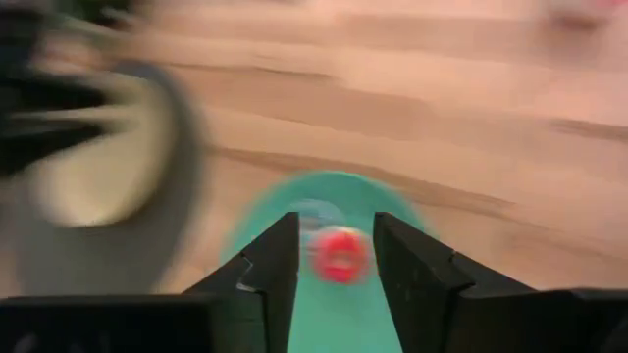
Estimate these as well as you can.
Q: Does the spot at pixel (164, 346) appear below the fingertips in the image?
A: yes
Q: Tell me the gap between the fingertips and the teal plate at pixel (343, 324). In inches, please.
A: about 7.9 inches
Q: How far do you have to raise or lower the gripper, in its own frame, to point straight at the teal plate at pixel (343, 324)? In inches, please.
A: 6.4 inches down
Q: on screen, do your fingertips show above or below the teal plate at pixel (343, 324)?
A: above
